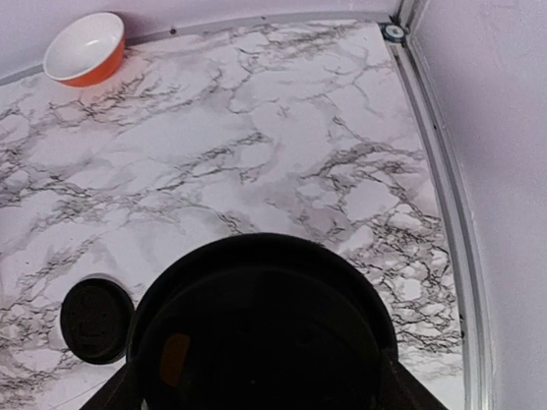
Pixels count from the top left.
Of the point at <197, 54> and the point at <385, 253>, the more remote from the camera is the point at <197, 54>.
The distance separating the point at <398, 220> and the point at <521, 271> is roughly 5.7 inches.
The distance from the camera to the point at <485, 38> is 11.3 inches.
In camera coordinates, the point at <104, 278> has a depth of 12.3 inches.
